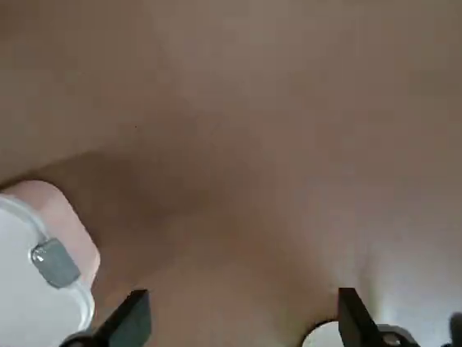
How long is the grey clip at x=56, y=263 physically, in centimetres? 7.0
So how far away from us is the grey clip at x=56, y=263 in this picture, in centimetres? 42.3
